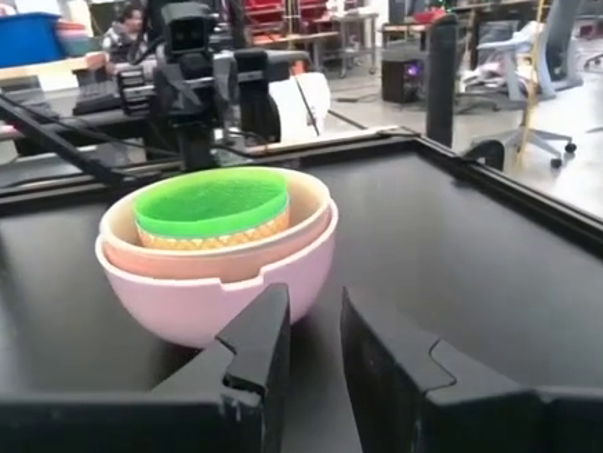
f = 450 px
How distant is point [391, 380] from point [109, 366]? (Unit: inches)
13.2 in
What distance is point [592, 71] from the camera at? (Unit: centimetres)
526.2 cm
